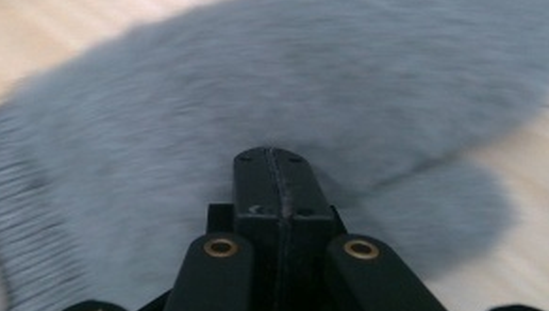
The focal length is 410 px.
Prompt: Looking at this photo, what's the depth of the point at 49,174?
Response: 12.8 centimetres

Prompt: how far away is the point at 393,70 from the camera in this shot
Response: 13.9 centimetres

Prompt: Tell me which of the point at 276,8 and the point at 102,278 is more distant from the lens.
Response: the point at 276,8

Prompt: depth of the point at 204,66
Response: 13.3 centimetres

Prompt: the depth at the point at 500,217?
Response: 13.9 centimetres

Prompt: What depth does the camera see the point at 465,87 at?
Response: 14.9 centimetres

